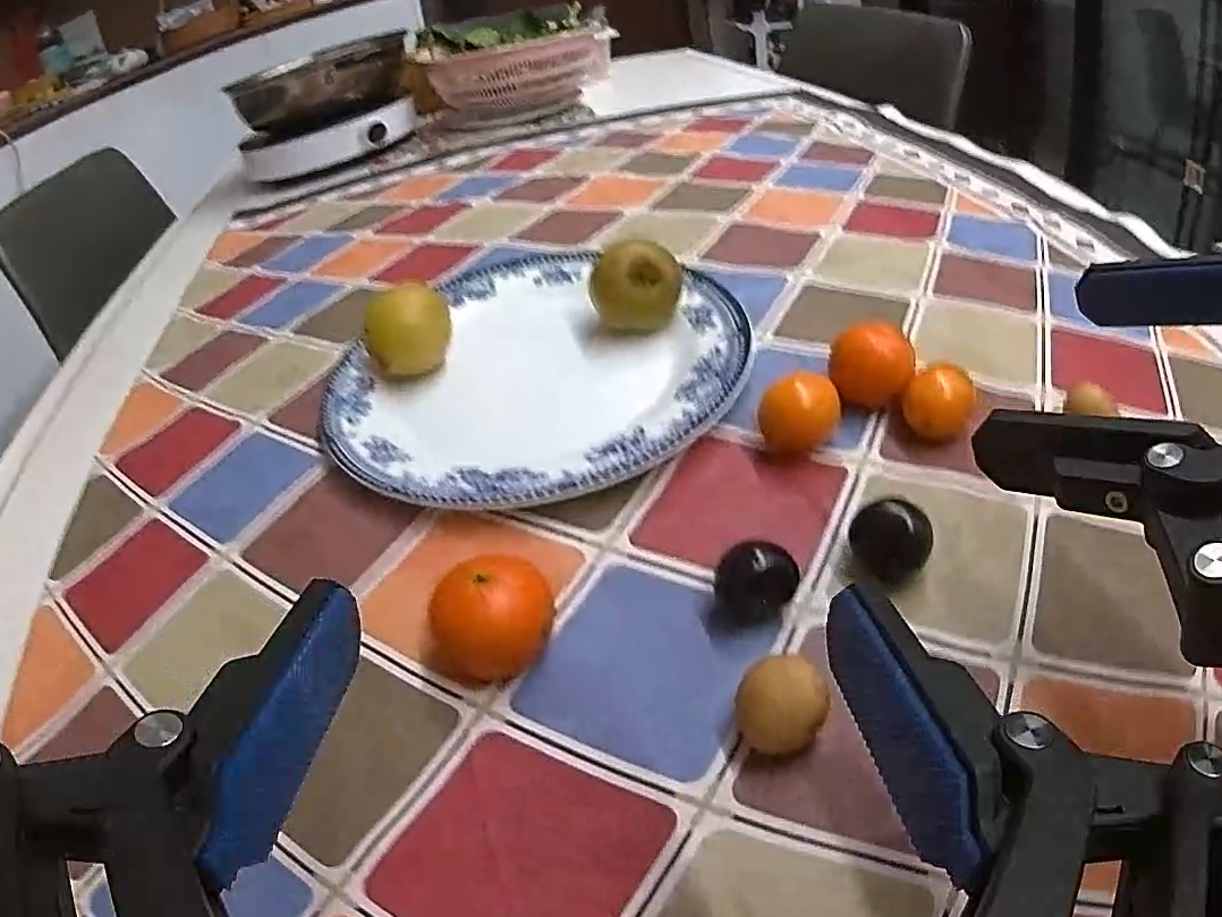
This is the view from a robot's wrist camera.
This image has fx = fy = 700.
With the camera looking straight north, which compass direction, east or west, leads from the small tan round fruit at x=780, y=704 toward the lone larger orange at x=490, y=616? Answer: west
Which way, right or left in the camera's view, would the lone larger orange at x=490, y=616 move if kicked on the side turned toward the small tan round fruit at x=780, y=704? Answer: left
